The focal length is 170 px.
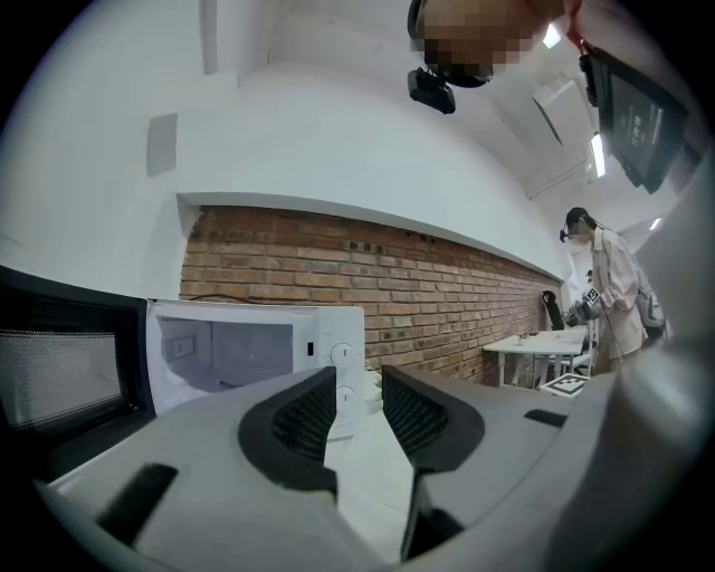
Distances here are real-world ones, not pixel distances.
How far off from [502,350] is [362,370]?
43.60 inches

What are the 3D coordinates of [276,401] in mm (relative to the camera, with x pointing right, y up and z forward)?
(-36, -53, 64)

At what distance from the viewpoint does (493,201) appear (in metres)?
1.019

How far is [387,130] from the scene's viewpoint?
29.22 inches

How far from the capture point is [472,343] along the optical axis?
922mm

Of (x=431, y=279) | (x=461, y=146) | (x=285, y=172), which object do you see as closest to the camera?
(x=285, y=172)

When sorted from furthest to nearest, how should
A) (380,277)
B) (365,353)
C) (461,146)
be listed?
(461,146) > (380,277) > (365,353)

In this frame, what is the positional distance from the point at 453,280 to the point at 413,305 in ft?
1.155

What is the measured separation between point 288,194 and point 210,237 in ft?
1.265

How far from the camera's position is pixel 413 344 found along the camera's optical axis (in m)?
0.784

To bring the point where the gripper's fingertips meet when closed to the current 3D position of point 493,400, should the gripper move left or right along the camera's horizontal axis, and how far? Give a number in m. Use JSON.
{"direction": "right", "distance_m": 0.053}

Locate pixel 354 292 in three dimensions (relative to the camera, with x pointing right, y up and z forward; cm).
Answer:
(-0.5, -2.7, 73.3)

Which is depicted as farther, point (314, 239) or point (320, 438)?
point (314, 239)

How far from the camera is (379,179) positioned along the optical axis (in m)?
0.674

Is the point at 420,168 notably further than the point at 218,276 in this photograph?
Yes

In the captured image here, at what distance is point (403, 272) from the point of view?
83.6 centimetres

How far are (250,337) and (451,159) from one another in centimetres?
145.2

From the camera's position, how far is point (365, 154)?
2.183 ft

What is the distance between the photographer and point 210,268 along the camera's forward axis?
0.550 m

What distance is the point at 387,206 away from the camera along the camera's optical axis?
0.677 m

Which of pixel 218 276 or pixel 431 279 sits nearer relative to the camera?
pixel 218 276

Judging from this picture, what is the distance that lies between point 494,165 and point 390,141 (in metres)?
1.399

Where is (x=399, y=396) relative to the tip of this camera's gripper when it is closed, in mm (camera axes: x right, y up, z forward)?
(18, -13, -21)

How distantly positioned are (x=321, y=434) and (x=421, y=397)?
0.070m

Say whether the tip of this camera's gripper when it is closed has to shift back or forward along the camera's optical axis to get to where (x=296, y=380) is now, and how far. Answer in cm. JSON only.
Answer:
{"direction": "back", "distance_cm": 1.9}

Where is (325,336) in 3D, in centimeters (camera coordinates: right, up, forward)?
(-4.9, -8.4, 26.7)

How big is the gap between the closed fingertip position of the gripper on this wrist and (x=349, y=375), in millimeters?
187
